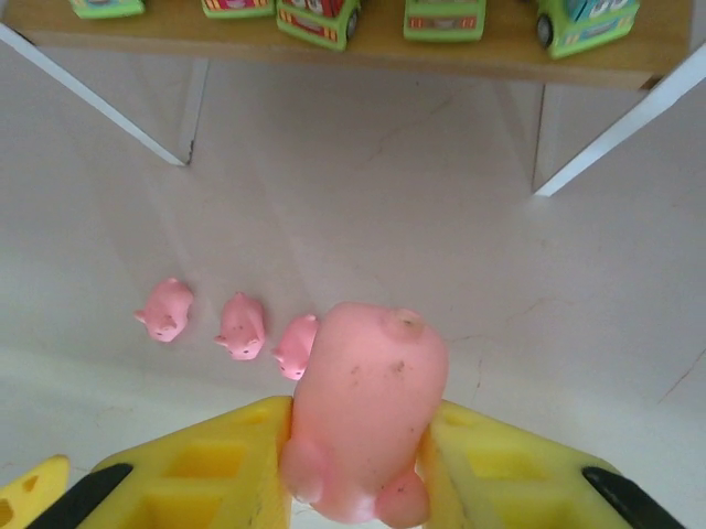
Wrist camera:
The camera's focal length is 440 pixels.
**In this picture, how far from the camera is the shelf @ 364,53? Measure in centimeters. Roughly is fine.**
about 17 cm

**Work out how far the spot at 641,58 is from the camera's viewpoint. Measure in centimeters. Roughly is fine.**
about 16 cm

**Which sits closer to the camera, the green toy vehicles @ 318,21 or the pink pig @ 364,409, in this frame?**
the pink pig

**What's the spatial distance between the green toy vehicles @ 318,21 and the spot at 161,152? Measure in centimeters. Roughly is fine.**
about 20 cm

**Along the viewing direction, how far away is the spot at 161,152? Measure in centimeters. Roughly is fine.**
about 32 cm

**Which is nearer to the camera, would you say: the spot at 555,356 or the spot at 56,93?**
the spot at 555,356

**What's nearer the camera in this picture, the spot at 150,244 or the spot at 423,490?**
the spot at 423,490

